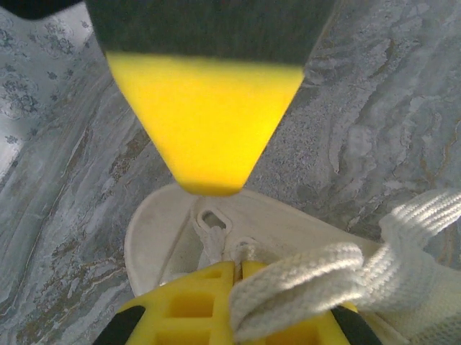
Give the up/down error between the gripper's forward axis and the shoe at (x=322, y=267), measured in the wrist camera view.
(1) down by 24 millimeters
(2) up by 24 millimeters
(2) up by 24 millimeters
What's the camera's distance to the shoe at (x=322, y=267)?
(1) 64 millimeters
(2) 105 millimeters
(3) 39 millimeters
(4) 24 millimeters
(1) 64 millimeters
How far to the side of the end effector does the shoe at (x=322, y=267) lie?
Right by 19 millimeters
